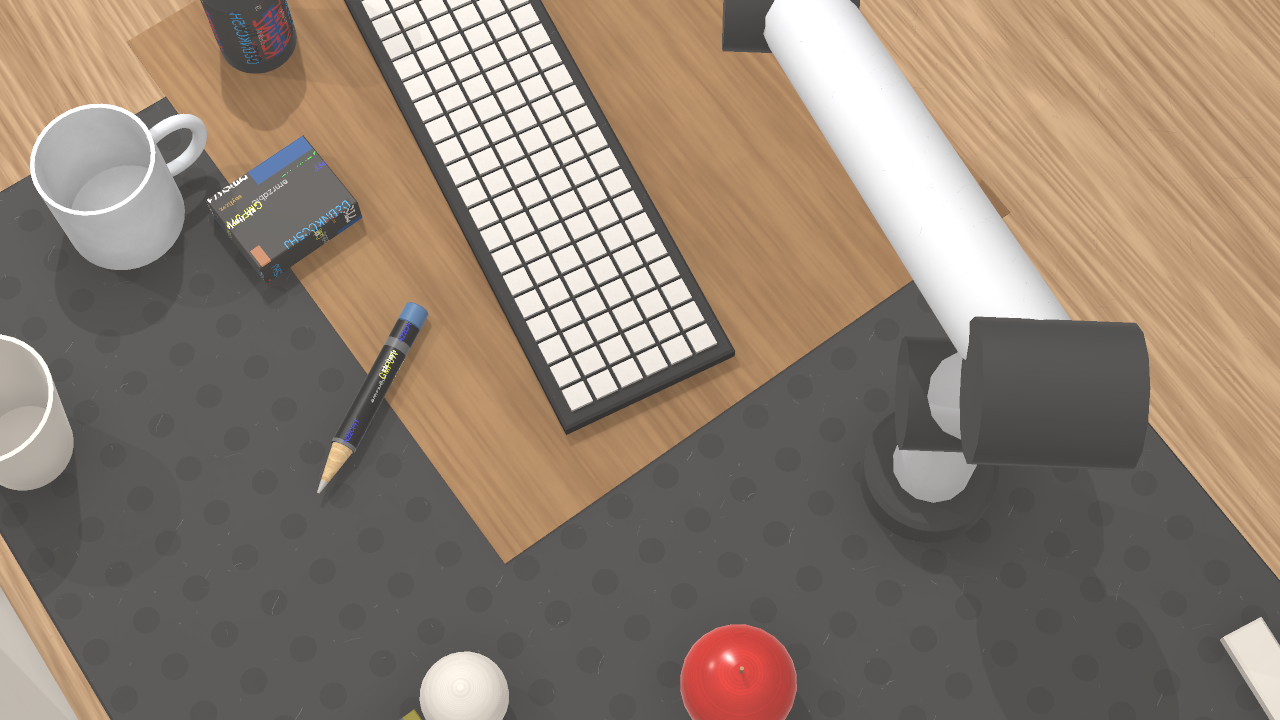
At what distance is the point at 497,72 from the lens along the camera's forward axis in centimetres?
140.4

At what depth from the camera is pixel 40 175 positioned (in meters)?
1.31

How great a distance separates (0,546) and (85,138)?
0.74 metres

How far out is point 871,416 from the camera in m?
1.33

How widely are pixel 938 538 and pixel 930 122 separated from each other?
38.4cm

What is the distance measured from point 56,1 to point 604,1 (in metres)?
0.97

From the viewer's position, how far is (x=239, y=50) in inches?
54.81

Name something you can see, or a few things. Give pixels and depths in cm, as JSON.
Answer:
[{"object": "box", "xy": [284, 209], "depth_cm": 135.3}, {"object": "keyboard", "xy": [545, 200], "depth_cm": 137.0}]

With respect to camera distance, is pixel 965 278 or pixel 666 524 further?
pixel 666 524

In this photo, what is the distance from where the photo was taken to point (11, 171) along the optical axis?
82.55 inches

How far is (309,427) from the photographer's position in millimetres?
1325

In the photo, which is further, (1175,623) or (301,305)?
(301,305)

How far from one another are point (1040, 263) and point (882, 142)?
1.12 meters

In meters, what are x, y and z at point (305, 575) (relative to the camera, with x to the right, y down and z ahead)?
(-0.223, 0.144, 1.288)

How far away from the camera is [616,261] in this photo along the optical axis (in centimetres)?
135.0

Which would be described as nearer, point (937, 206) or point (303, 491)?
point (937, 206)

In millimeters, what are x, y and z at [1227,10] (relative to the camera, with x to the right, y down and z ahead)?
(661, -393, 2169)

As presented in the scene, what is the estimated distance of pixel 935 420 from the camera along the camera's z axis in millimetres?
1122
